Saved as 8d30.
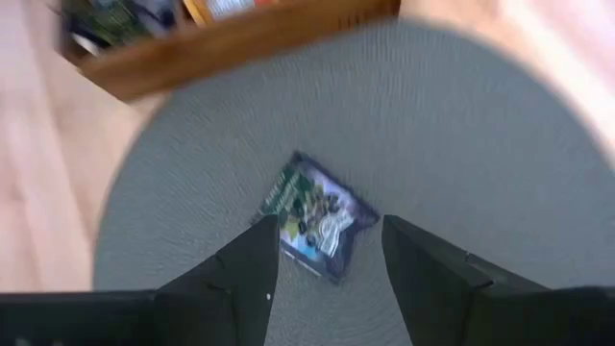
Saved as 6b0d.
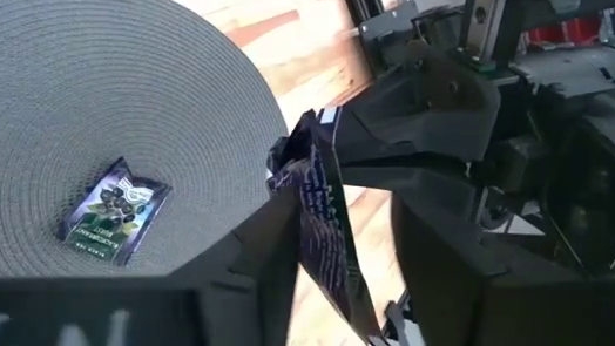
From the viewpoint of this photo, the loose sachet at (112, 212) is 30.3cm away.
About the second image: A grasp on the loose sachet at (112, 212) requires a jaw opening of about 5.6cm.
